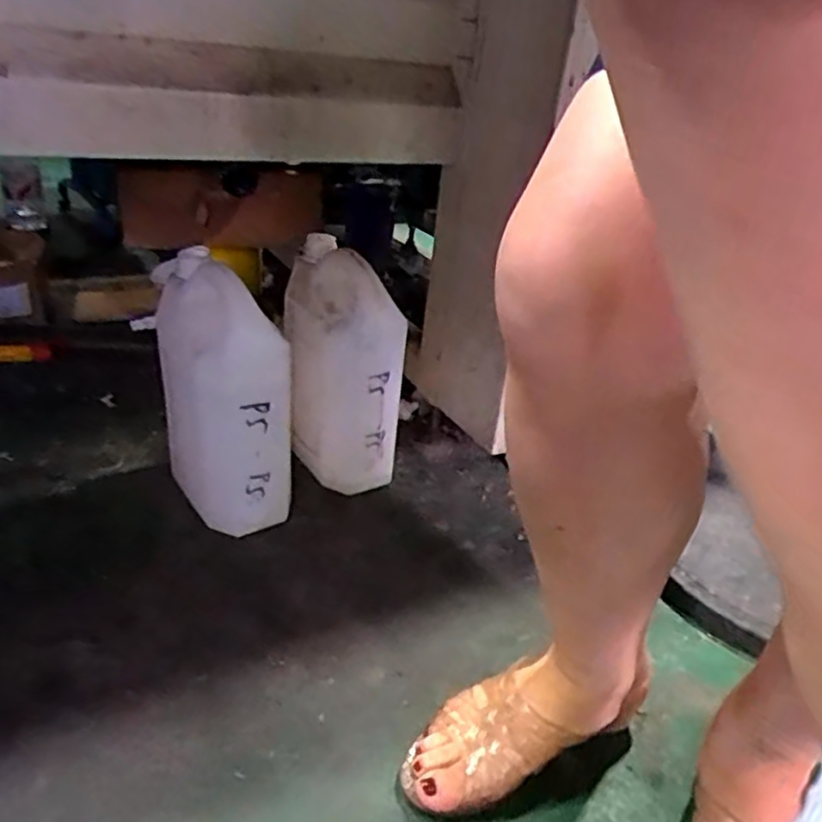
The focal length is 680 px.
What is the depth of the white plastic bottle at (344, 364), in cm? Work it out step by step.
Endpoints: (351, 251), (330, 489)
True size ≈ 30.4 cm
Size in the image = sqrt((351 - 330)^2 + (489 - 251)^2) = 239 px
Distance = focal length * true size / size in the image = 680 * 30.4 / 239 = 86.5 cm
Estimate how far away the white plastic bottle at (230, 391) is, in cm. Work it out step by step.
Endpoints: (205, 247), (236, 537)
True size ≈ 33.2 cm
Size in the image = sqrt((236 - 205)^2 + (537 - 247)^2) = 292 px
Distance = focal length * true size / size in the image = 680 * 33.2 / 292 = 77.3 cm
